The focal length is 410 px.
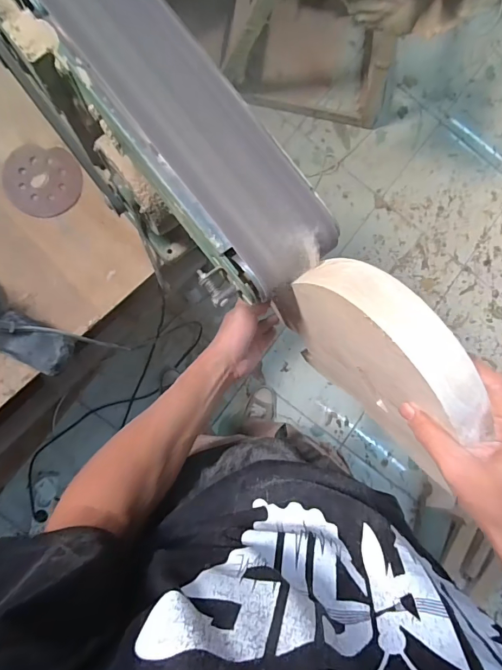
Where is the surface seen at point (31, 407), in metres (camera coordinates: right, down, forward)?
(-0.624, 0.205, 1.167)

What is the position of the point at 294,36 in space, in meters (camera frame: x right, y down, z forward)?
(0.157, -1.073, 1.436)

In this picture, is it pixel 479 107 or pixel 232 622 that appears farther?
pixel 479 107

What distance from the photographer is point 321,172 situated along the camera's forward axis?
4.693ft

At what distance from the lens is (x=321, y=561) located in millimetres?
287

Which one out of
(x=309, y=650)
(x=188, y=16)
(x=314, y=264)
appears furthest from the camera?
(x=188, y=16)

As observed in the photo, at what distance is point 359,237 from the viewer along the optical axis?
1.463 meters

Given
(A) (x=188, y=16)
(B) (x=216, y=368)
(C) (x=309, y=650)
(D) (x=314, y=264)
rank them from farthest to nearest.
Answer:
(A) (x=188, y=16) > (B) (x=216, y=368) > (D) (x=314, y=264) > (C) (x=309, y=650)

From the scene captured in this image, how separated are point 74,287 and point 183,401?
320mm

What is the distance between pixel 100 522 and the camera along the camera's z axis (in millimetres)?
345

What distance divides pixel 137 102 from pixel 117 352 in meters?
0.979

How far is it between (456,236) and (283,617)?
1.529 meters

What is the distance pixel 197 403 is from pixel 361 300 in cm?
23.9

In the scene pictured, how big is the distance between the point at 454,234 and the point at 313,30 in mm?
892

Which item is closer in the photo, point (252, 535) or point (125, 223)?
point (252, 535)

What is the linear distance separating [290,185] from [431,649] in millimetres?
373

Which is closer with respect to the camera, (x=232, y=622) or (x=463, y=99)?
(x=232, y=622)

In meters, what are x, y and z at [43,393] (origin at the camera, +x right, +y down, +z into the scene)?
(-0.595, 0.165, 1.178)

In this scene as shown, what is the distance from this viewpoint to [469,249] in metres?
1.456

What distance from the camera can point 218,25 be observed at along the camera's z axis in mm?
1521

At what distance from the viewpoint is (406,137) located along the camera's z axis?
1438 millimetres

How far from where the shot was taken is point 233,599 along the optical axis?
22.0 cm

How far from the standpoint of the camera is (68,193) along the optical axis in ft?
2.143
